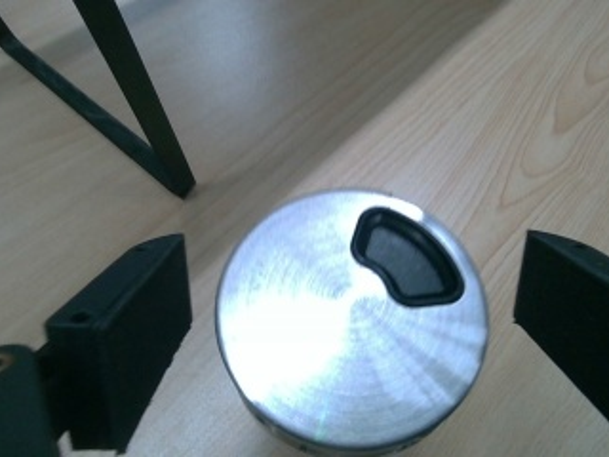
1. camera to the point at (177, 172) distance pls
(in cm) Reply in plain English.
I'd estimate 26.6 cm.
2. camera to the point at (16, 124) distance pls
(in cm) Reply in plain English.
I'd estimate 31.8 cm.
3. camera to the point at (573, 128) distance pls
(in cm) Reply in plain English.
I'd estimate 30.9 cm.
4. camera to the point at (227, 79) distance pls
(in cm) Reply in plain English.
I'd estimate 34.6 cm.
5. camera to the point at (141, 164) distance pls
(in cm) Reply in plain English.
I'd estimate 29.0 cm.
